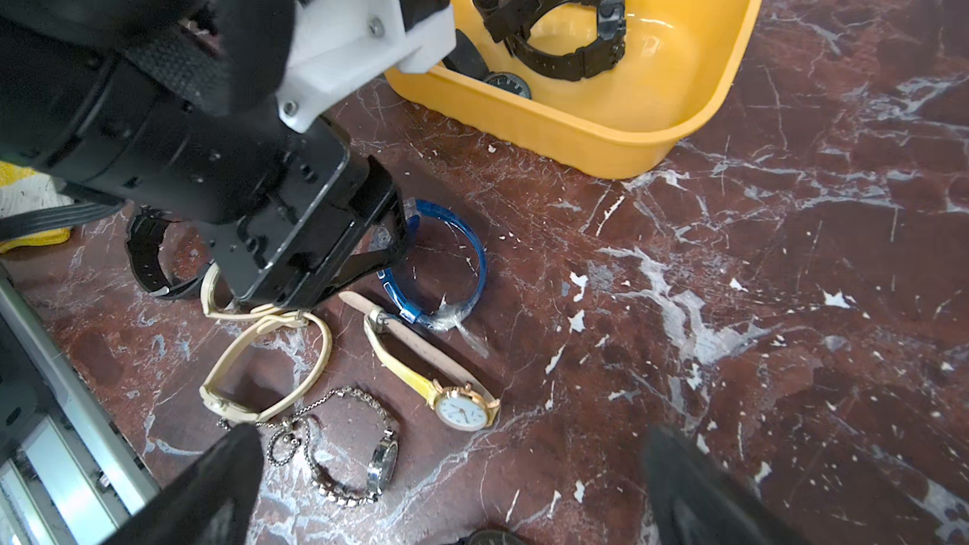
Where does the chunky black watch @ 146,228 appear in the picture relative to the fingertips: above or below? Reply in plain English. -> The chunky black watch @ 146,228 appears above the fingertips in the picture.
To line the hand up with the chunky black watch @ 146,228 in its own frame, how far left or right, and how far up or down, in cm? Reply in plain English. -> The in-plane displacement from the gripper axis to the chunky black watch @ 146,228 amounts to 21.7 centimetres left and 4.6 centimetres down.
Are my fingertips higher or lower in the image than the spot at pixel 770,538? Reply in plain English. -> The fingertips are higher in the image.
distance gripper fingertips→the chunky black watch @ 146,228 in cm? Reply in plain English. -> The distance from the fingertips to the chunky black watch @ 146,228 is 28.9 centimetres.
